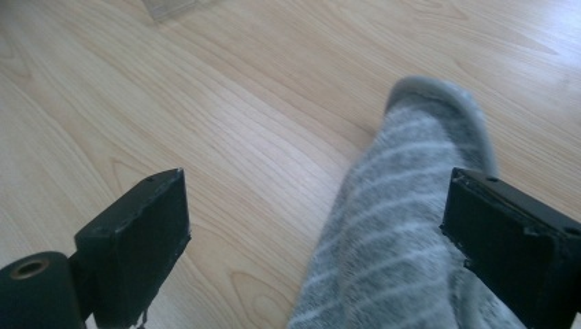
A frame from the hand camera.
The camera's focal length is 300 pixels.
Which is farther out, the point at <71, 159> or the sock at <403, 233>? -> That's the point at <71, 159>.
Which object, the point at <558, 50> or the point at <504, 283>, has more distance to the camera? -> Probably the point at <558, 50>.
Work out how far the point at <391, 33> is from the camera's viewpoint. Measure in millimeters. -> Around 256 millimeters.
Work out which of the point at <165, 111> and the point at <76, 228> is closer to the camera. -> The point at <76, 228> is nearer the lens.
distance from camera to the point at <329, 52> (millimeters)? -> The point at <329, 52> sits about 252 millimeters away.
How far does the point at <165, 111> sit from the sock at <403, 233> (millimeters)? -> I'd say 200 millimeters.
